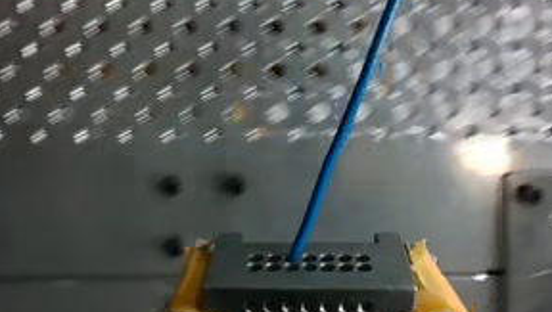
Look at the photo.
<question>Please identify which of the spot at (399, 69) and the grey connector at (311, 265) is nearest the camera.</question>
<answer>grey connector at (311, 265)</answer>
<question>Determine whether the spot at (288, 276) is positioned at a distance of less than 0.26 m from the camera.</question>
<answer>Yes.</answer>
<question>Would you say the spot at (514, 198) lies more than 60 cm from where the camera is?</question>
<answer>No.</answer>
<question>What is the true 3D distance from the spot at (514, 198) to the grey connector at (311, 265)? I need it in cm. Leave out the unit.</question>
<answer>18.7</answer>
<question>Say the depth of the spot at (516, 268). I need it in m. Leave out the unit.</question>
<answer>0.272</answer>
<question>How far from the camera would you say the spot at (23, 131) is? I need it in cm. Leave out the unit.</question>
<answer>27.4</answer>
